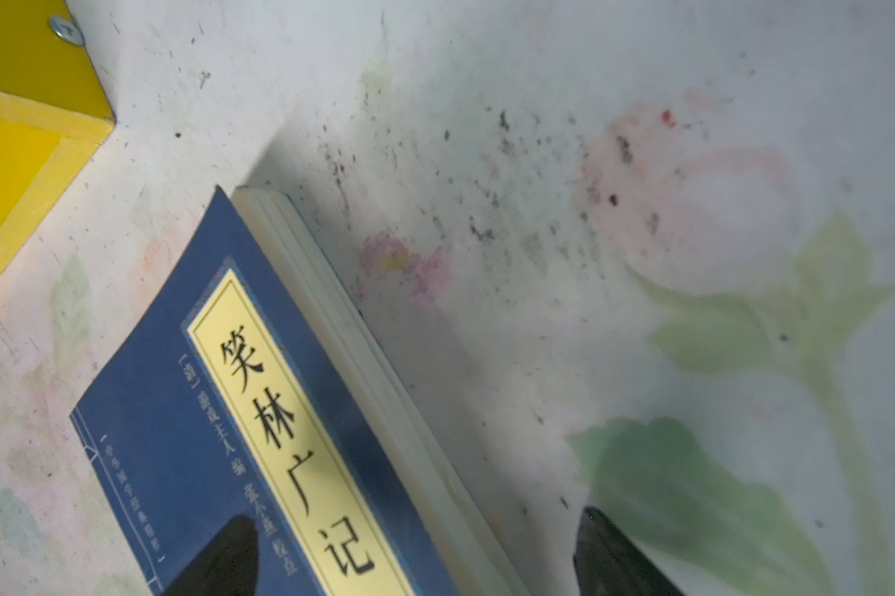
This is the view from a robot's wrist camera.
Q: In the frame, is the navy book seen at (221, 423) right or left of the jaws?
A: Left
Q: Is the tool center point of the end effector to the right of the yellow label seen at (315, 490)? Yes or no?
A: Yes
